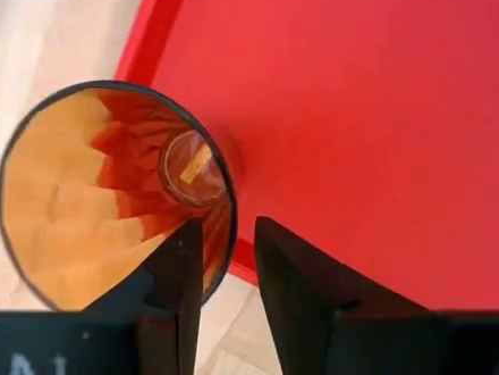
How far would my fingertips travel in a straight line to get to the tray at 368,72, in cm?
19.4 cm
